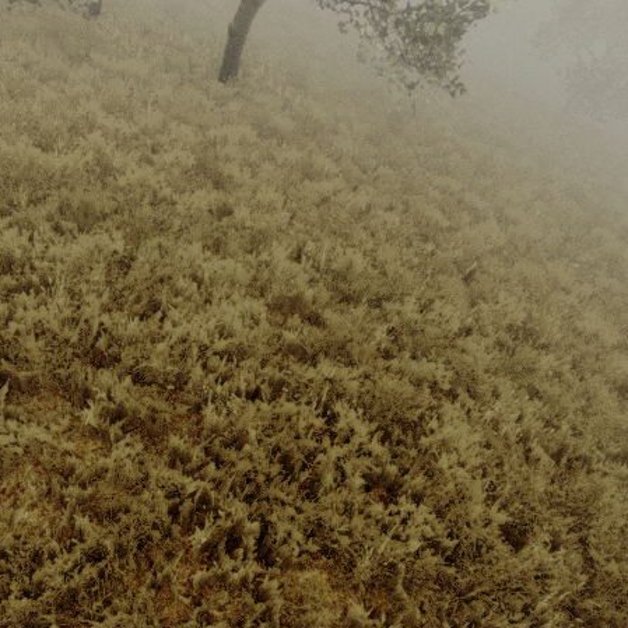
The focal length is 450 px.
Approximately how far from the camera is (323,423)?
3.96 m

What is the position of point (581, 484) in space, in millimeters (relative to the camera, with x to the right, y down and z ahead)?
(2401, 1550, 4098)

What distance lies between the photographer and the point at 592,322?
273 inches

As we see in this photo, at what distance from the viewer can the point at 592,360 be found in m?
6.32

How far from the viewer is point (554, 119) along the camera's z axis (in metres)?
31.3

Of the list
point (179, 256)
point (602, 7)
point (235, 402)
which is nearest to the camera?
point (235, 402)

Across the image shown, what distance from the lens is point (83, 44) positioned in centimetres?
975

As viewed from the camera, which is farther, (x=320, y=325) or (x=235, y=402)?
(x=320, y=325)

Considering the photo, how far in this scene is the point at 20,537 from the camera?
271cm

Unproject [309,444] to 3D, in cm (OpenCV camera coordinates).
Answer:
(-4, 106, 358)

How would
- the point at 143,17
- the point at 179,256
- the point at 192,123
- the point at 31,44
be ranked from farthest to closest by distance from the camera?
the point at 143,17
the point at 31,44
the point at 192,123
the point at 179,256

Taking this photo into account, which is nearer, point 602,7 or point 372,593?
point 372,593

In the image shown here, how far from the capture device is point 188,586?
2846mm

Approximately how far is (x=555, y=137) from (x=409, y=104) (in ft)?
37.7

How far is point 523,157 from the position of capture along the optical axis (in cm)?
1670

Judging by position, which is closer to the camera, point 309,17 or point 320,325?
point 320,325

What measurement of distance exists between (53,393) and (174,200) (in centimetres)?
368

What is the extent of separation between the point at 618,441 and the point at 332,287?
3.82 m

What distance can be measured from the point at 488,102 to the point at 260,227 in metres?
24.2

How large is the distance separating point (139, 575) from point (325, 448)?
1.79 metres

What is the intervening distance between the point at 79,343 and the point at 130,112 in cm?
519

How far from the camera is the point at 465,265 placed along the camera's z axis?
7936 mm
